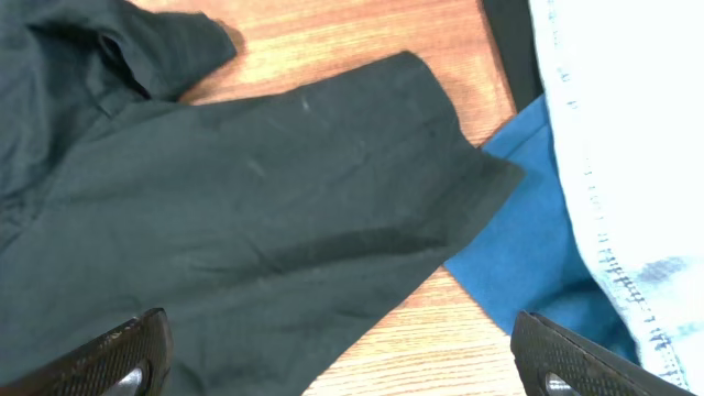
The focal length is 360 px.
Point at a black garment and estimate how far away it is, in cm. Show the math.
Position in the image: (514, 25)
Endpoints: (500, 56), (534, 45)
Size in the image = sqrt((534 - 500)**2 + (56 - 45)**2) = 36 px
True size ~ 2.7 cm
Depth = focal length * true size / size in the image = 360 * 2.7 / 36 = 27.0 cm
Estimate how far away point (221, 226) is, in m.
0.283
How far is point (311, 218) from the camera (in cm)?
28.0
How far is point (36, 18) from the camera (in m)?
0.279
